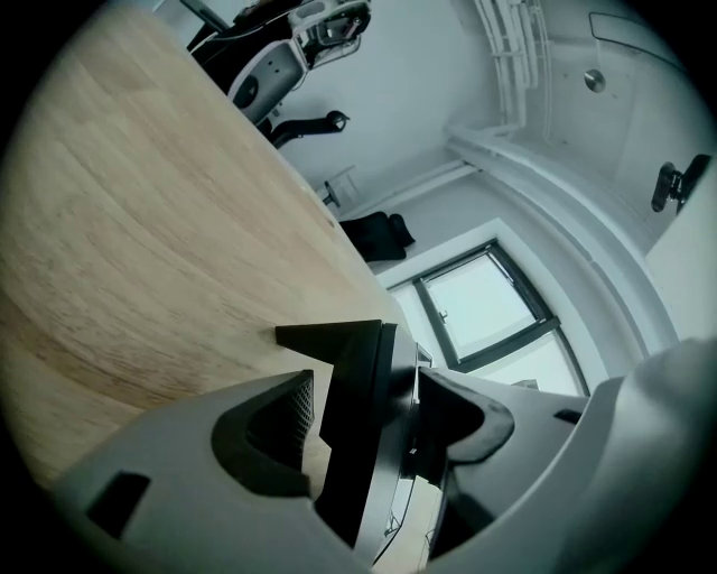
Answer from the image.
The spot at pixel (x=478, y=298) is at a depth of 133.1 cm.
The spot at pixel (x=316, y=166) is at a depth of 156.2 cm.
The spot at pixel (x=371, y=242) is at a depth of 140.4 cm.
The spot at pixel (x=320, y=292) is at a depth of 23.0 cm.
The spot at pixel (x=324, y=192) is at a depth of 155.4 cm.
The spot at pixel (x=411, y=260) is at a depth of 147.3 cm.
